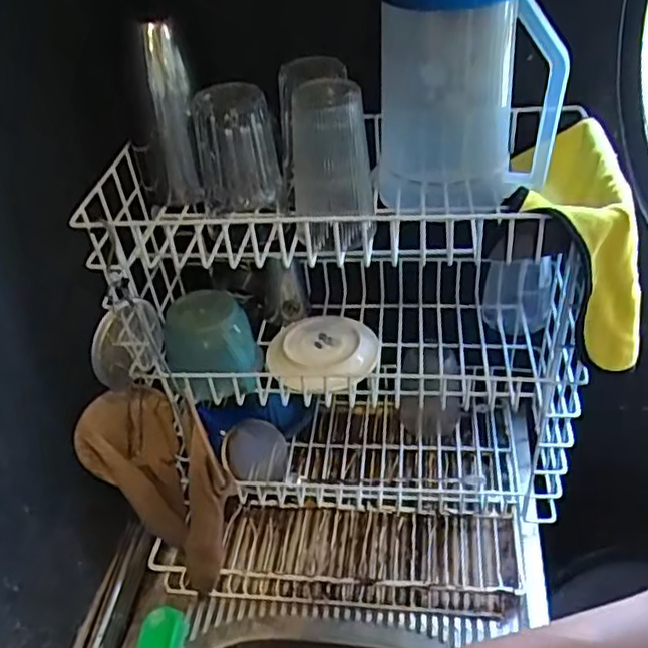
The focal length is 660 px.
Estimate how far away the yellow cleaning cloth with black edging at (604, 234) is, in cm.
64.6
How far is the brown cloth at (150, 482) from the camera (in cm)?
75.1
